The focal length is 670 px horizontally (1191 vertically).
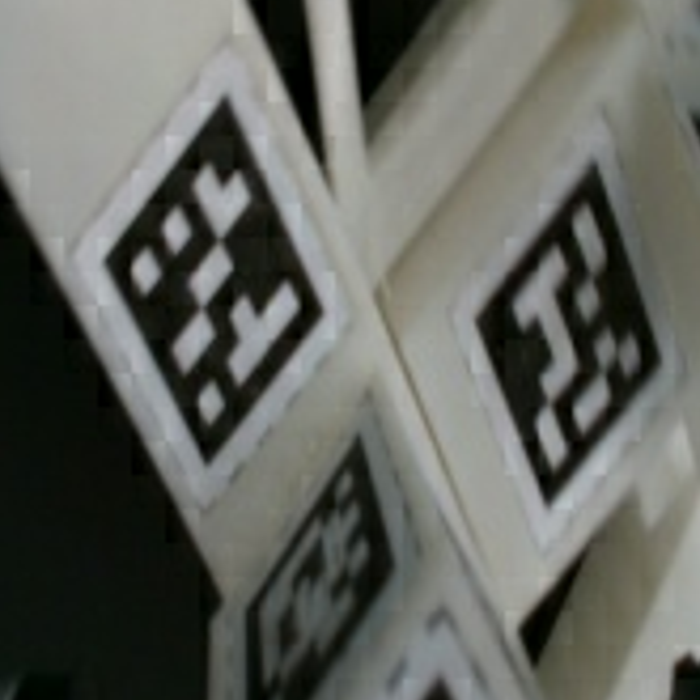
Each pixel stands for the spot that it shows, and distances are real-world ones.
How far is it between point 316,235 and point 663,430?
2.19 inches

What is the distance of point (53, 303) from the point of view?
0.189 metres

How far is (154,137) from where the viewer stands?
0.285ft

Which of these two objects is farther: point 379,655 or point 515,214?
point 515,214

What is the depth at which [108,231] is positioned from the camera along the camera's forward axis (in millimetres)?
88

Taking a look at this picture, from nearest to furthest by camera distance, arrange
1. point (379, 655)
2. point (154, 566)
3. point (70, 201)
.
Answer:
1. point (379, 655)
2. point (70, 201)
3. point (154, 566)

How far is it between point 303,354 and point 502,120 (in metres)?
0.037

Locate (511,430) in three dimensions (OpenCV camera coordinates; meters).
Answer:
(0.024, 0.007, 0.100)

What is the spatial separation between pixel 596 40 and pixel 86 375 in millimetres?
151

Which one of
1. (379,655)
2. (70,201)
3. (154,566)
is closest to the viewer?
(379,655)

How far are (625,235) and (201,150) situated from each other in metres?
0.060

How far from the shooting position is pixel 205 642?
0.213m

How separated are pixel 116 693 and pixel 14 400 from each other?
6.1 cm

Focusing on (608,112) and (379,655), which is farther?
(608,112)

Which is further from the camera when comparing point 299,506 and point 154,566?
point 154,566

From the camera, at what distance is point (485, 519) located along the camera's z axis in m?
0.101

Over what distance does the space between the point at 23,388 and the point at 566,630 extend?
169 mm

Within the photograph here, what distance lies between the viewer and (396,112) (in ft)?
0.340

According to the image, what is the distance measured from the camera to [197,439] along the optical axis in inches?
3.67

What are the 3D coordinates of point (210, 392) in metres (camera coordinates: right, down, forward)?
(-0.019, 0.003, 0.093)

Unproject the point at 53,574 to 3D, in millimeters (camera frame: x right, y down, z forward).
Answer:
(-90, 38, 202)

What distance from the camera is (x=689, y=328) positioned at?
10.1cm

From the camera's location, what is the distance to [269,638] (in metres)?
0.084
